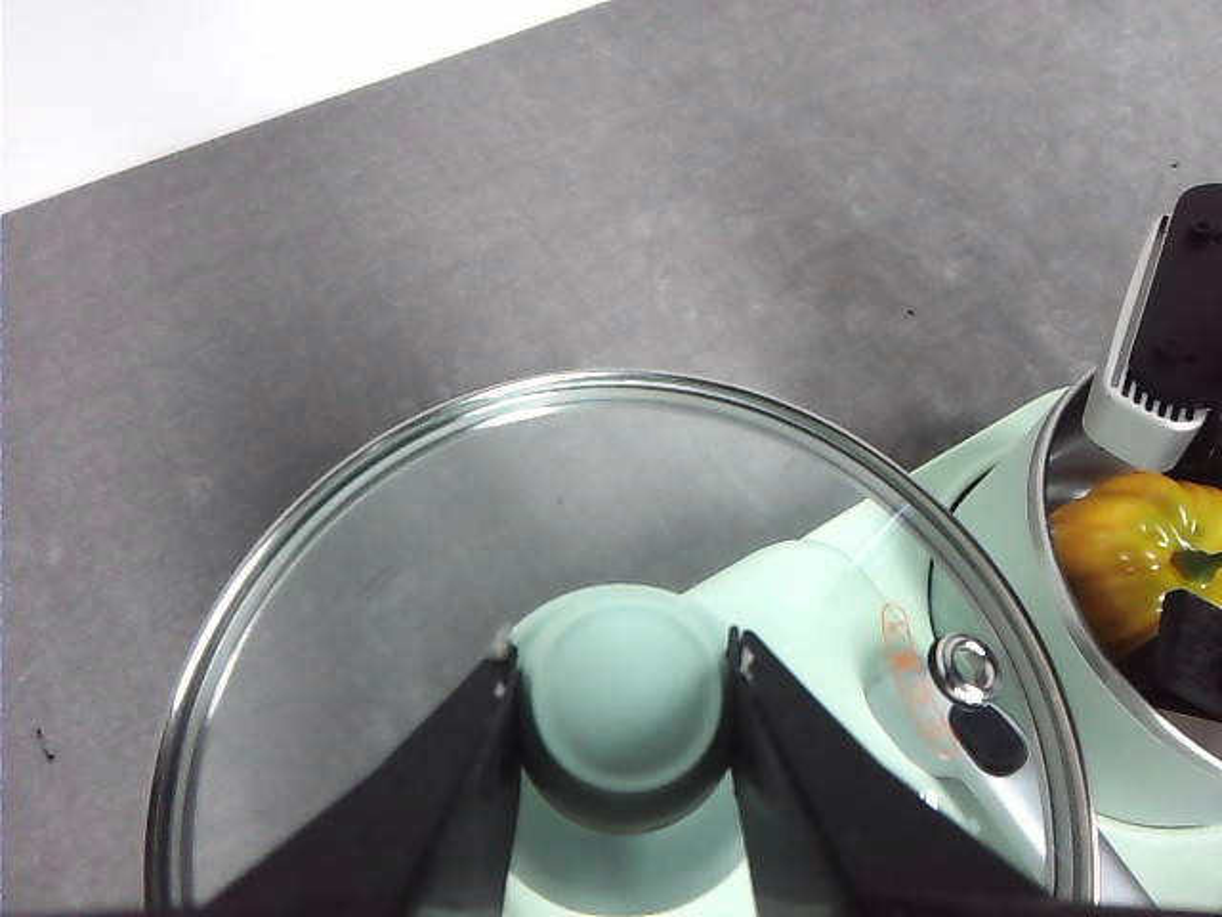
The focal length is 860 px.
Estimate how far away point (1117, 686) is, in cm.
25.0
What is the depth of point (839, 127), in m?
0.536
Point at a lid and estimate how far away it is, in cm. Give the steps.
Pixel: (829, 549)
Opposite edges: (199, 640), (1031, 633)
Span in pixels = sqrt((1031 - 199)^2 + (640 - 633)^2) = 832 px
Physical span ≈ 14.7 cm
Depth = focal length * physical span / span in pixels = 860 * 14.7 / 832 = 15.2 cm
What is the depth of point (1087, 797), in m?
0.146
